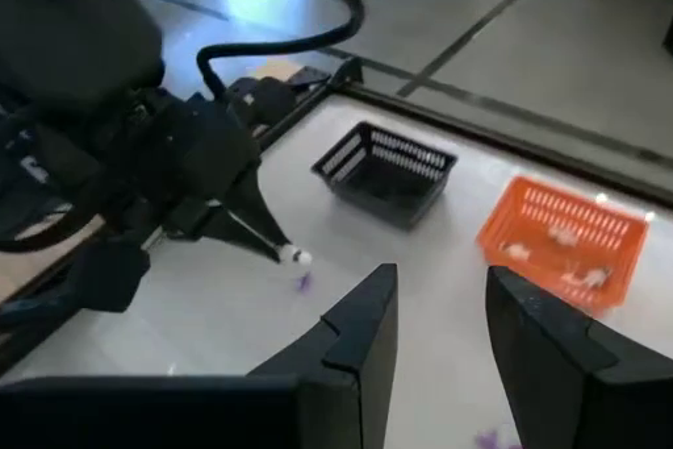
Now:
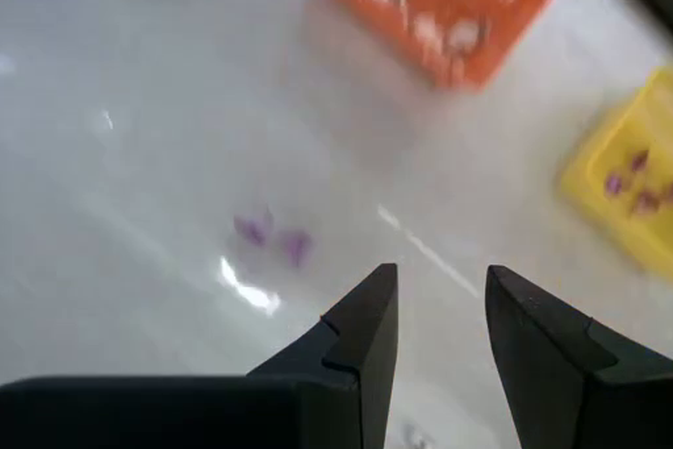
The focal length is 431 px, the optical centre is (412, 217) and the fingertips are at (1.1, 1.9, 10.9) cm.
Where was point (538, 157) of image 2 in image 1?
out of view
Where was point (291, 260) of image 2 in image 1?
out of view
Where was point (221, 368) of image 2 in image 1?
out of view
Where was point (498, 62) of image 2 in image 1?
[626, 285]
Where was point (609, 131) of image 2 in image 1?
out of view
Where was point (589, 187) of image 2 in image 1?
out of view
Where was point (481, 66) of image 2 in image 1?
[615, 292]
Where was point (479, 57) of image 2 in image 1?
[610, 288]
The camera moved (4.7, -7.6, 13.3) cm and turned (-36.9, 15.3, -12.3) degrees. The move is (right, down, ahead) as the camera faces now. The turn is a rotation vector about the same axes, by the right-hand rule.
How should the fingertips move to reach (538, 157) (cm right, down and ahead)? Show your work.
Match in image 1: out of view, so can't triangulate
Depth ≈ 34.3 cm
Right of the camera = (x - centre x) × depth / focal length = (538 - 412) × 34.3 / 431 = 10.0 cm
Down from the camera = (y - centre y) × depth / focal length = (157 - 217) × 34.3 / 431 = -4.8 cm
Offset = (right, down, depth) - fingertips = (10.0, -4.8, 34.3) - (1.1, 1.9, 10.9) = (8.9, -6.7, 23.4) cm
Between the fingers? no
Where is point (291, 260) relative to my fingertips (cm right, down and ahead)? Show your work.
Match in image 1: out of view, so can't triangulate
Depth ≈ 29.4 cm
Right of the camera = (x - centre x) × depth / focal length = (291 - 412) × 29.4 / 431 = -8.3 cm
Down from the camera = (y - centre y) × depth / focal length = (260 - 217) × 29.4 / 431 = 2.9 cm
Offset = (right, down, depth) - fingertips = (-8.3, 2.9, 29.4) - (1.1, 1.9, 10.9) = (-9.4, 1.0, 18.5) cm
Between the fingers? no
